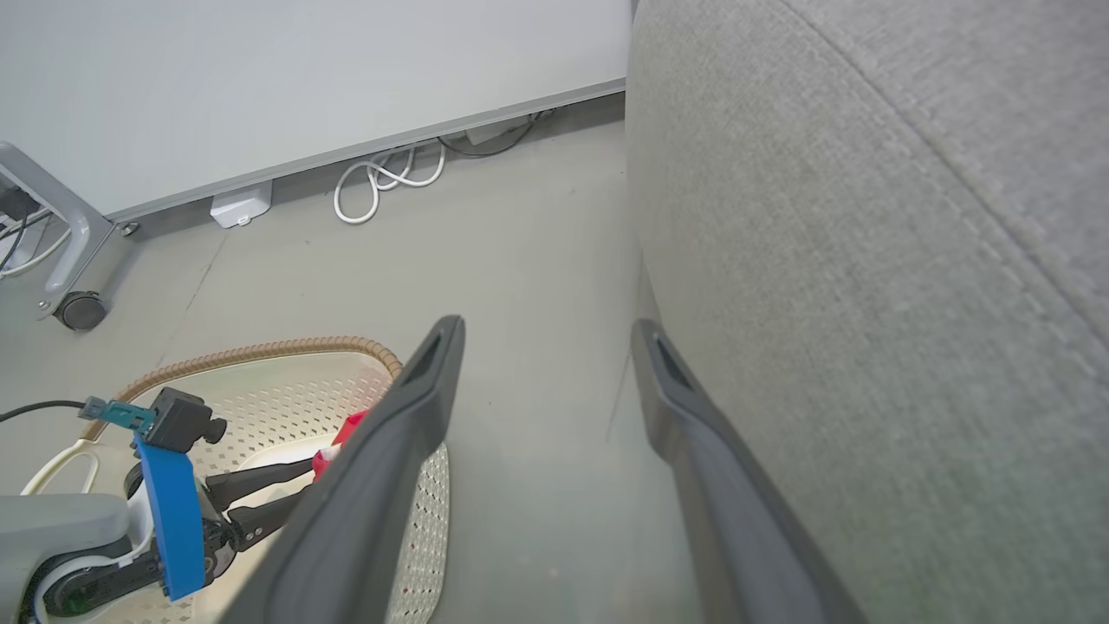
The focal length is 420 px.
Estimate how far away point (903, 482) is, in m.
0.09
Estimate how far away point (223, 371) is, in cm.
34.8
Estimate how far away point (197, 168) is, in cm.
64.2
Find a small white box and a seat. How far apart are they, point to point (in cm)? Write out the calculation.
Small white box: pixel (238, 208), depth ≈ 70.8 cm
Seat: pixel (866, 217), depth ≈ 10.6 cm
Offset in the image plane ≈ 63.3 cm
Depth offset = 70.8 - 10.6 = 60.2 cm
Total distance = √(offset in the image plane² + depth offset²) = √(63.3² + 60.2²) = 87.4 cm
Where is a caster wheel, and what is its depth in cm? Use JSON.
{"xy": [81, 309], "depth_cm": 62.1}
